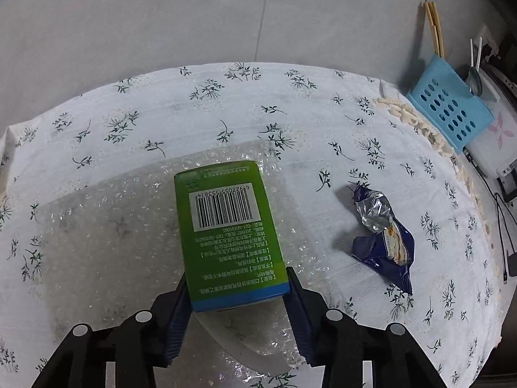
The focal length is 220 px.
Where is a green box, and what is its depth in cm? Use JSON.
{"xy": [232, 255], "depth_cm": 10.3}
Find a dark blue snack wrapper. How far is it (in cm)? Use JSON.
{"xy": [387, 251], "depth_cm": 13.4}
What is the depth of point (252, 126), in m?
0.21
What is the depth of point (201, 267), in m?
0.10
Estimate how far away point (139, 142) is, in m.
0.19
